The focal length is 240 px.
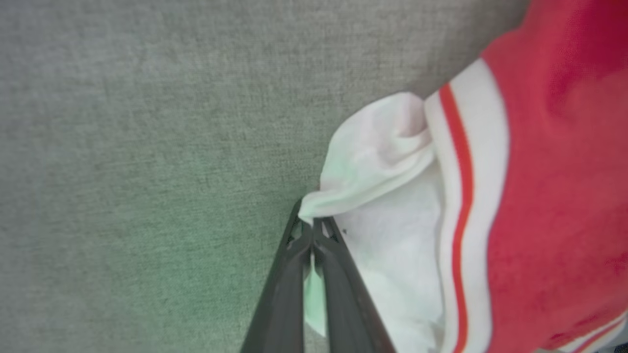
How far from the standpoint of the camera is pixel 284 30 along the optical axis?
79 mm

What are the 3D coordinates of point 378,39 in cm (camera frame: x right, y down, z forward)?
(2.3, -4.5, 8.2)

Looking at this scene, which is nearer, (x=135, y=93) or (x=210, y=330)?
(x=135, y=93)

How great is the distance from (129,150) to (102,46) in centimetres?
3.5

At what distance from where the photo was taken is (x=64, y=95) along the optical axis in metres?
0.076

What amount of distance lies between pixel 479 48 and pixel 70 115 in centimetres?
14.7

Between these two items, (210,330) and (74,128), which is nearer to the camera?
(74,128)

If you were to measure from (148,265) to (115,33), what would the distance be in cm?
8.5

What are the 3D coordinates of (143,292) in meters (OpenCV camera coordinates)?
(-0.070, 0.051, 0.097)

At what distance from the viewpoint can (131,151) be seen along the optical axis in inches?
3.22

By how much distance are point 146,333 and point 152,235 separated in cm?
5.1

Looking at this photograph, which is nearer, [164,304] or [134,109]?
[134,109]

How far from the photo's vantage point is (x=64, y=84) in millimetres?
76

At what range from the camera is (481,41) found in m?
0.086

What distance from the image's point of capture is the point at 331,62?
0.270ft

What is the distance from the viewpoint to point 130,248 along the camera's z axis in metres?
0.091

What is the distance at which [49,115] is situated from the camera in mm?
77

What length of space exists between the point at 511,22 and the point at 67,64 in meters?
0.159

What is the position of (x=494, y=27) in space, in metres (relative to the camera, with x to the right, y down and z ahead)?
(0.068, -0.053, 0.086)

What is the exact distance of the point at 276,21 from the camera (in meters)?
0.078
